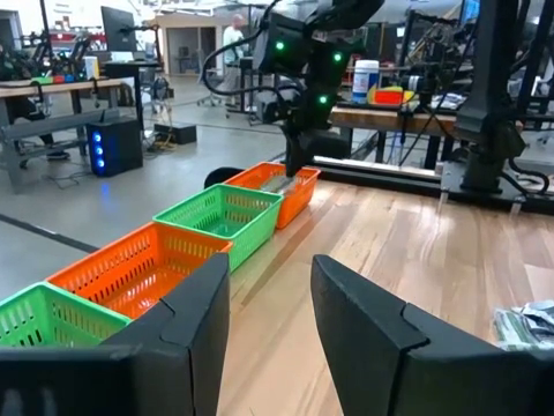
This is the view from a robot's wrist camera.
1. Please report the left/right offset of the green basket at (x=231, y=213) from the gripper. Answer in cm. Tell me briefly.
Looks like 2.8 cm left.
2. Can you tell how far the green basket at (x=231, y=213) is from the camera, in cm? Tell me briefly.
The depth is 55.8 cm.
